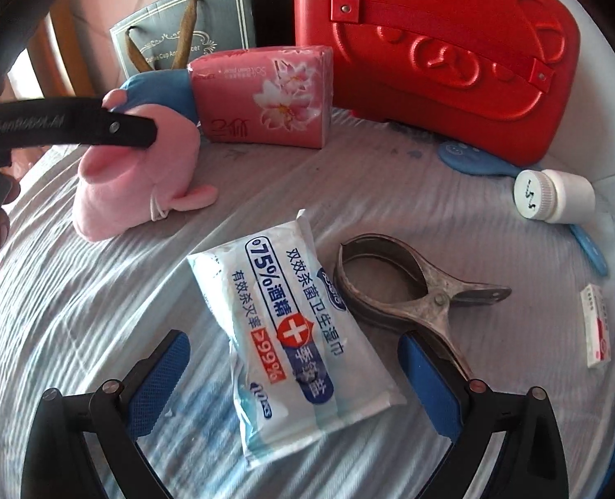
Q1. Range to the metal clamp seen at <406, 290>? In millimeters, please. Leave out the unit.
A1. 135

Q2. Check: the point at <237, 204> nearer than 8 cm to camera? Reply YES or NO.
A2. NO.

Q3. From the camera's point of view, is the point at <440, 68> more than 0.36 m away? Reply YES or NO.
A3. NO.

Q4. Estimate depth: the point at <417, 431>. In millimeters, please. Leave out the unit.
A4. 94

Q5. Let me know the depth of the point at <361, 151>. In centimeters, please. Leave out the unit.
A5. 21.3

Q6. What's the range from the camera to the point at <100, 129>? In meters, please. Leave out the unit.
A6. 0.078

